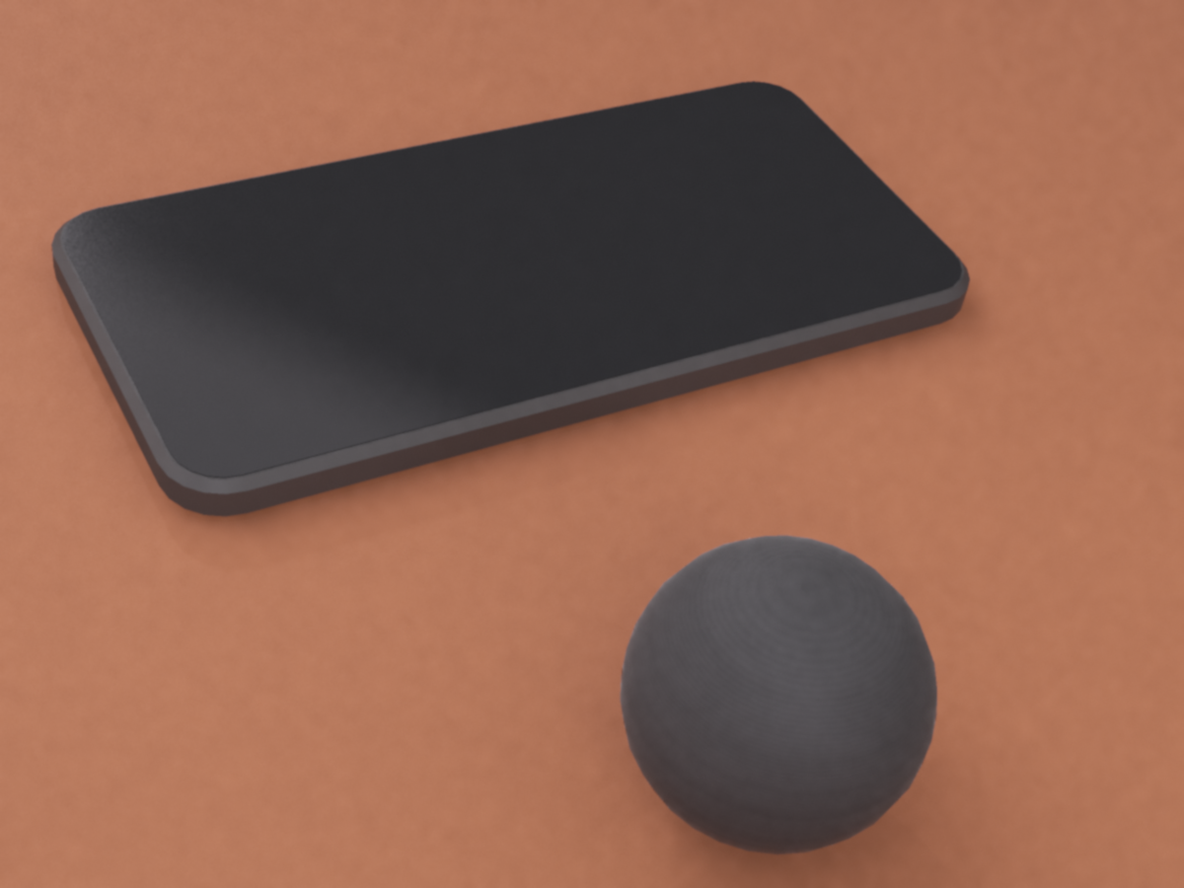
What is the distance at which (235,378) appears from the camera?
306 millimetres

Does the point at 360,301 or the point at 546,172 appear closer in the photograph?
the point at 360,301

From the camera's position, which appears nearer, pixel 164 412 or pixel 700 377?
pixel 164 412

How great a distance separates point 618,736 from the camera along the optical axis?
10.76 inches

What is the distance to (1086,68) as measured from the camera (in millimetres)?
429

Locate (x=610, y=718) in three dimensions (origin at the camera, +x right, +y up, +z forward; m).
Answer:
(0.003, -0.040, 0.275)

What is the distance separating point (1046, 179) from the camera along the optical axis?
1.292ft

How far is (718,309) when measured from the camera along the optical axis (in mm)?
335

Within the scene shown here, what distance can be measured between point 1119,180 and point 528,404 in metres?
0.16

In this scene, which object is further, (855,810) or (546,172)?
(546,172)

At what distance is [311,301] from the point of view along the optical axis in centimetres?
32.3

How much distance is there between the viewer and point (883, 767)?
9.39 inches

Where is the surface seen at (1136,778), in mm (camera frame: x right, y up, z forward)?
(81, -50, 279)

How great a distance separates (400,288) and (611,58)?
0.341 ft

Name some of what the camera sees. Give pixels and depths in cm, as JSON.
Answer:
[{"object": "phone", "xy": [487, 289], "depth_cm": 33.1}]

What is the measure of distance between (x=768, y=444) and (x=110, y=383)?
0.11 metres

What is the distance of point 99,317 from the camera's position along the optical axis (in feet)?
1.03

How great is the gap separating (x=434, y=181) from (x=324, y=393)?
0.208 ft
